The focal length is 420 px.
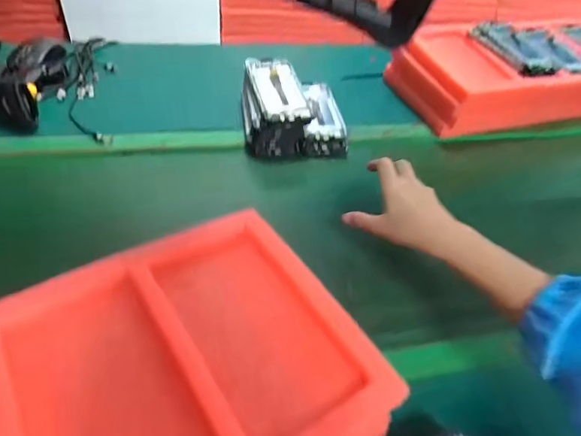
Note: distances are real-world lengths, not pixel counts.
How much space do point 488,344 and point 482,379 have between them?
0.035 m

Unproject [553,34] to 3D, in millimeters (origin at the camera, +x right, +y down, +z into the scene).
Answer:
(508, -353, 806)

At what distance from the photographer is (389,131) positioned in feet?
2.385

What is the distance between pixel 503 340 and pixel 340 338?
0.205 meters

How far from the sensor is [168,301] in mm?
314

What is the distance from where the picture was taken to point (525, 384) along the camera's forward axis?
395mm

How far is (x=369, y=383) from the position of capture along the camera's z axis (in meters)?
0.285

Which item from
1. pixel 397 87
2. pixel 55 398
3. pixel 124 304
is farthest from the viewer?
pixel 397 87

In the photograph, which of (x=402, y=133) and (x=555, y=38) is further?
(x=555, y=38)

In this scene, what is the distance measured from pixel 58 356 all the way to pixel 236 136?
43.7 centimetres

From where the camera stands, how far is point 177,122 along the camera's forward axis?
1221mm

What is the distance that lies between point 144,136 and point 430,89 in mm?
471

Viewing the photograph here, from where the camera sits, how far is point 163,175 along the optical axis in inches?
23.45

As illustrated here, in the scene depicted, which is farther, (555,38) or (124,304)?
(555,38)

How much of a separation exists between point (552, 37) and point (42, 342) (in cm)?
95.5

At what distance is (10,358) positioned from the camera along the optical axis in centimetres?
27.3

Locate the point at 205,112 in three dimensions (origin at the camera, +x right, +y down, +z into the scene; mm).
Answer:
(-250, -311, 1229)

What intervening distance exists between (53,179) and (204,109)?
73.5 centimetres

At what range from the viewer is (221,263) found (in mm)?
350

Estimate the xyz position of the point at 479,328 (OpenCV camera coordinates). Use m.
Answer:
(0.194, 0.113, 0.427)

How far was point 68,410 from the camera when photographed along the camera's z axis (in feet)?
0.850

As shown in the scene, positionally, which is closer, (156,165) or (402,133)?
(156,165)

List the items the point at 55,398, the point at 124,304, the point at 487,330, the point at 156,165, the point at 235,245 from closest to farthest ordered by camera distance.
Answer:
the point at 55,398, the point at 124,304, the point at 235,245, the point at 487,330, the point at 156,165
